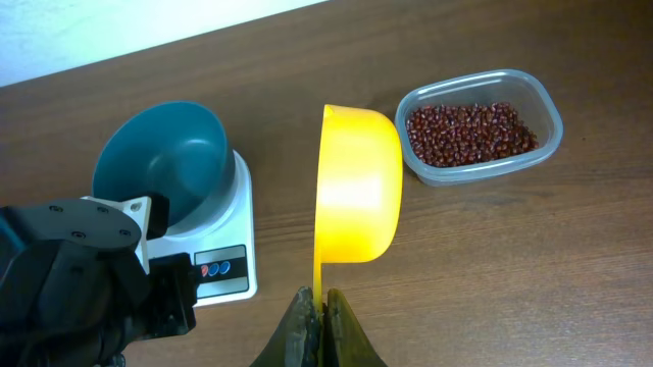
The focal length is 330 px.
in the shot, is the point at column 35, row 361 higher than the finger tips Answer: No.
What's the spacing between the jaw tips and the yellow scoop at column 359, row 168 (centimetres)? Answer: 4.1 centimeters.
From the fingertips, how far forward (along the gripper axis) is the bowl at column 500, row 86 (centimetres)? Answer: 32.0 centimeters.
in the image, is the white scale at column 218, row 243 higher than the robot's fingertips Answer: Yes.
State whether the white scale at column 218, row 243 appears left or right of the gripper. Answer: Left.
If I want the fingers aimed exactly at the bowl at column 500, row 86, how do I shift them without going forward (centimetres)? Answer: 20.1 centimeters right, then 1.5 centimeters up.
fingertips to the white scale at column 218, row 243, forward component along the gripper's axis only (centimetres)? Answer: 26.8 centimeters.
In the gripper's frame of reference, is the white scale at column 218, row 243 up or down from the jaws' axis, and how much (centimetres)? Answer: 16.6 centimeters down.
